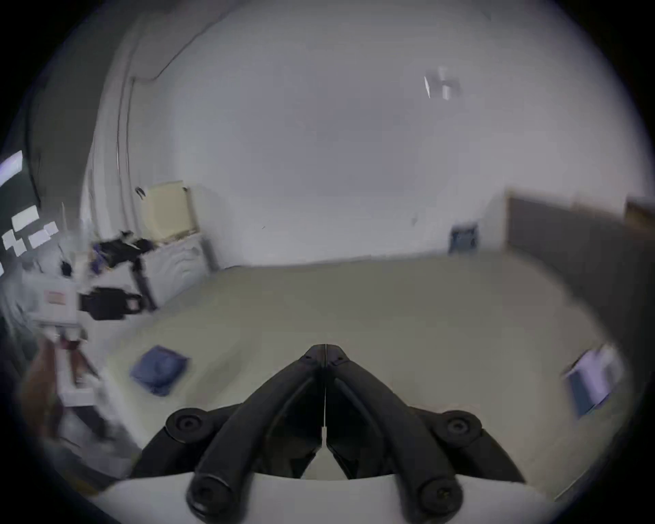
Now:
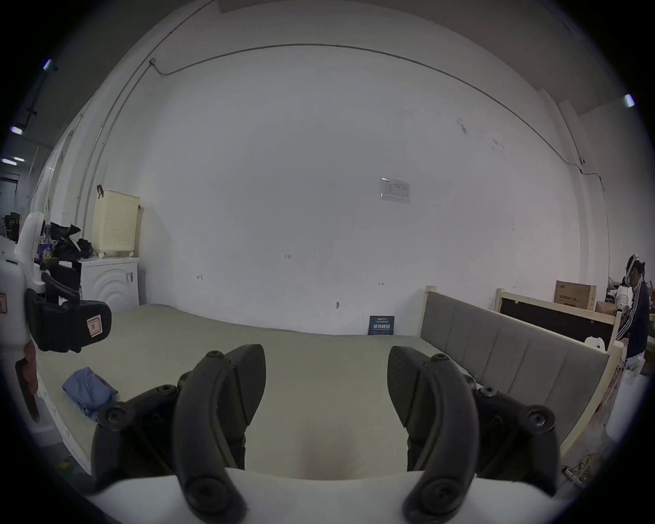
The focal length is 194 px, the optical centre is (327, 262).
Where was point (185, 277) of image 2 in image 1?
[250, 231]
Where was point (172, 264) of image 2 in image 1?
[234, 224]
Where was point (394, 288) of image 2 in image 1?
[471, 194]
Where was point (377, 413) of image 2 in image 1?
[478, 333]
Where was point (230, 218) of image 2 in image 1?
[279, 160]
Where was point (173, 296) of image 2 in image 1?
[244, 254]
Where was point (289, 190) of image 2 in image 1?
[330, 113]
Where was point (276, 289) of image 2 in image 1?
[345, 216]
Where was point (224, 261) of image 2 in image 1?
[285, 203]
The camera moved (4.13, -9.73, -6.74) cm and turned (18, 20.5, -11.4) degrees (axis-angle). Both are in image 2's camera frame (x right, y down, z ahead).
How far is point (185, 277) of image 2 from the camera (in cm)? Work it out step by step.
In image 1: (250, 231)
Lens distortion: too large to triangulate
Estimated depth ≈ 116.6 cm
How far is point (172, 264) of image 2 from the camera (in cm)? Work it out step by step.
In image 1: (234, 224)
Lens distortion: too large to triangulate
Estimated depth ≈ 116.2 cm
